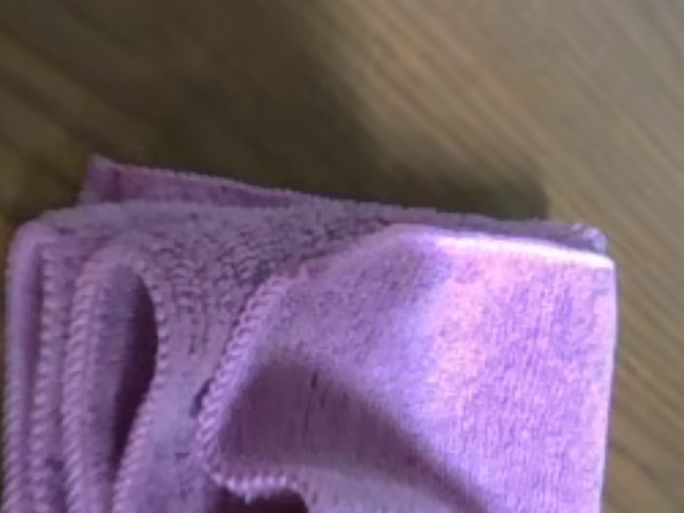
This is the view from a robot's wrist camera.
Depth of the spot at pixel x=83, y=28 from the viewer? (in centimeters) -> 17.5 cm
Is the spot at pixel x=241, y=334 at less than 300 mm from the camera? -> yes
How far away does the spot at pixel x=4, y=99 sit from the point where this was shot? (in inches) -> 6.5 in
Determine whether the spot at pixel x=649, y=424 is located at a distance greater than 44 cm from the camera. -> no
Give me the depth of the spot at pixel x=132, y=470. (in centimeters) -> 14.4 cm
